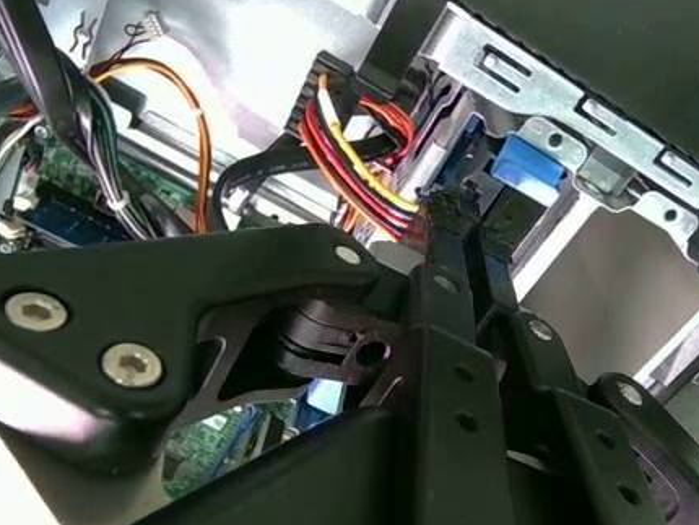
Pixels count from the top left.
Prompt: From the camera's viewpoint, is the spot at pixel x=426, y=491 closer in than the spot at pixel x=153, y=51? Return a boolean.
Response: True

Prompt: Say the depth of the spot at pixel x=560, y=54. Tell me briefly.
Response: Around 128 mm.

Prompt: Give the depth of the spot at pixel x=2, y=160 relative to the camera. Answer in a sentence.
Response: It's roughly 325 mm from the lens.

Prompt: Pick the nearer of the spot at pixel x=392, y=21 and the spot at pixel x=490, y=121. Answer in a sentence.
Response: The nearer one is the spot at pixel x=392, y=21.

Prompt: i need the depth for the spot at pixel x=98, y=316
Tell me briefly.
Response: Looks like 76 mm.

